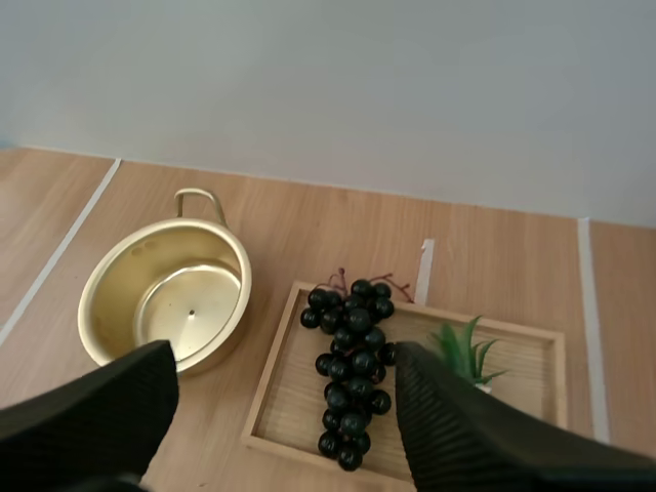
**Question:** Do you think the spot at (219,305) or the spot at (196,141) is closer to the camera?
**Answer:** the spot at (219,305)

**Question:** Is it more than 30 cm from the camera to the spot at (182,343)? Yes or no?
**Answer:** yes

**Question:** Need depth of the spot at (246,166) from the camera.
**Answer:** 51.5 cm

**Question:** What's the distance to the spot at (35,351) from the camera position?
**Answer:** 42.8 cm

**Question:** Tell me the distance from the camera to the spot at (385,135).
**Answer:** 41.1 cm

